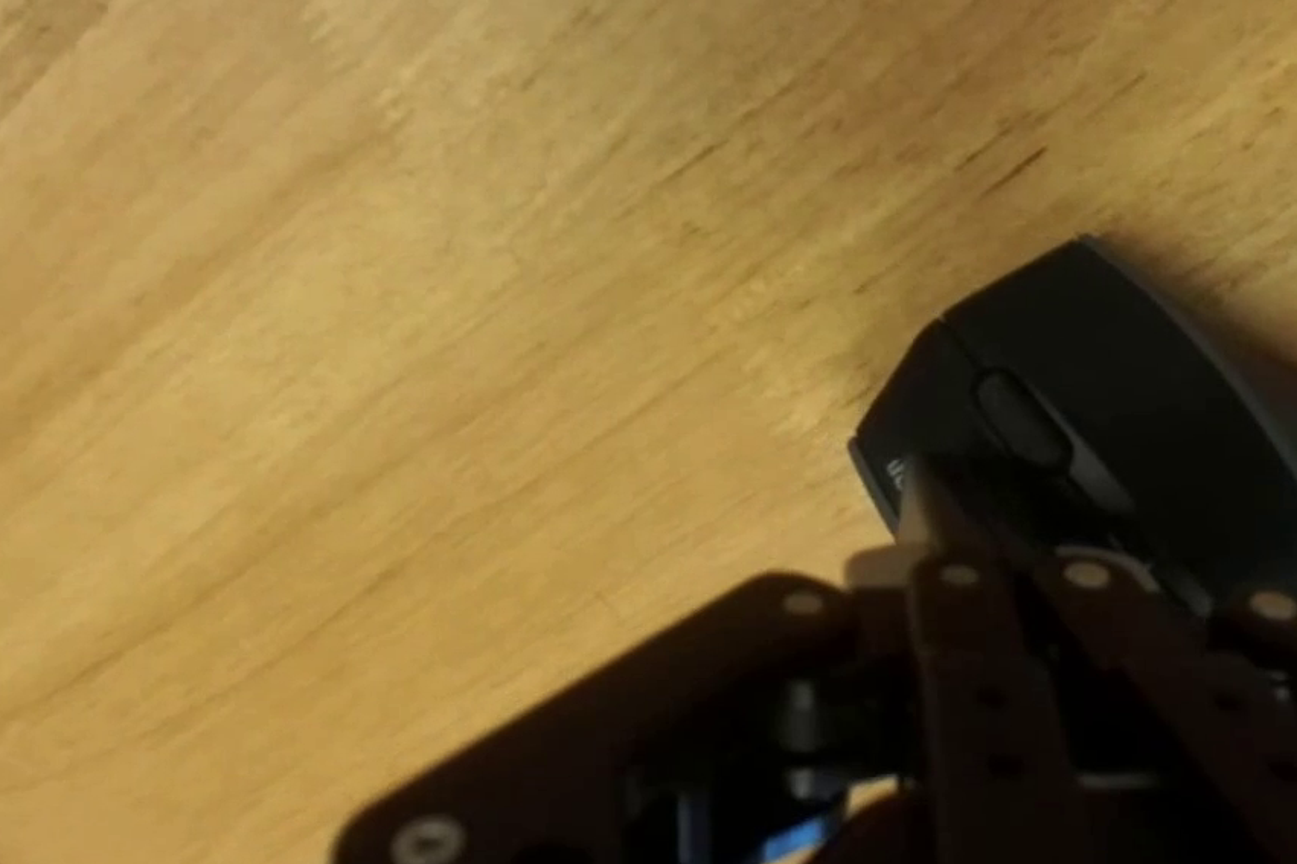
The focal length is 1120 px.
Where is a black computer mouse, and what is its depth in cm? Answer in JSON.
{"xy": [1177, 436], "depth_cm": 16.3}
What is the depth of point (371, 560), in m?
0.229
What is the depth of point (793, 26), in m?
0.184
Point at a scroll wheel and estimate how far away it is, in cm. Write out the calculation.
Location: (1024, 418)
Endpoints: (981, 379), (1066, 471)
Apparent size = √((1066 − 981)² + (471 − 379)²) = 125 px
Actual size ≈ 1.9 cm
Depth = focal length × actual size / apparent size = 1120 × 1.9 / 125 = 17.0 cm
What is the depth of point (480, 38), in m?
0.193
